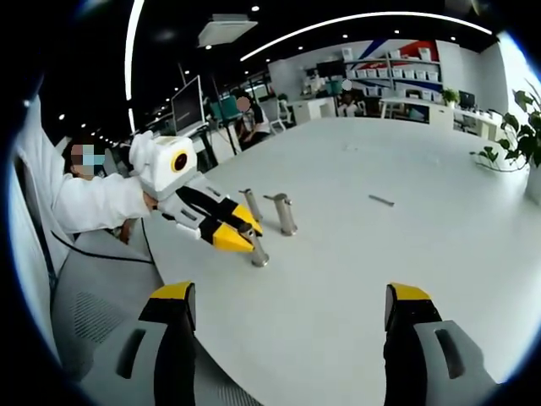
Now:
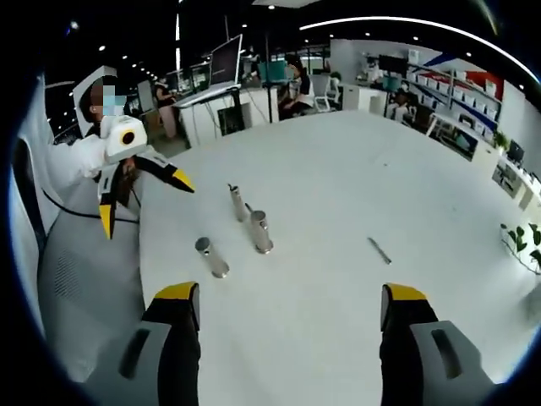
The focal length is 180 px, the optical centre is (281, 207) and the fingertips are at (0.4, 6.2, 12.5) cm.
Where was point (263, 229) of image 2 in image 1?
[287, 207]
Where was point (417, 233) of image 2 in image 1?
[404, 181]
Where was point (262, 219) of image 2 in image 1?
[285, 198]
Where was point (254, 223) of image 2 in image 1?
[278, 205]
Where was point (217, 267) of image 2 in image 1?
[258, 256]
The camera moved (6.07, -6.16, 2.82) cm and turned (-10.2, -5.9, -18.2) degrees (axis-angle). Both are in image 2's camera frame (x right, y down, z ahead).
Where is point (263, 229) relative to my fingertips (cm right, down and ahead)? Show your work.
Match in image 1: (287, 207)
Lens distortion: small
Corrected for the turn = (287, 207) rotated by (10.2, 5.9, 18.2) degrees = (310, 180)
Disparity in y = 180 - 229 = -49 px
Pixels from centre = 180 - 207 = -27 px
Depth = (focal length * move down - pixels from centre * move ahead) / disparity = (180 * (-6.16) - (-27) * 2.82) / (-49) = (-1108.8 - (-76.14)) / (-49) = -1032.66 / (-49) = 21.1 cm
Right of the camera = (x - centre x) * depth / focal length = (263 - 281) * 21.1 / 180 = -2.1 cm
Down from the camera = (y - centre y) * depth / focal length = (229 - 207) * 21.1 / 180 = 2.6 cm
Offset = (right, down, depth) - fingertips = (-2.1, 2.6, 21.1) - (0.4, 6.2, 12.5) = (-2.5, -3.6, 8.6) cm
If I closed now, would that point be between the fingertips? no
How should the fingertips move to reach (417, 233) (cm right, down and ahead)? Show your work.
Match in image 1: (404, 181)
Lens distortion: too large to triangulate
Estimated depth: about 24.4 cm
Right of the camera: about 23.5 cm
Down from the camera: about 4.6 cm
Offset = (right, down, depth) - fingertips = (23.5, 4.6, 24.4) - (0.4, 6.2, 12.5) = (23.1, -1.6, 11.9) cm
If I closed now, would that point be between the fingertips? no
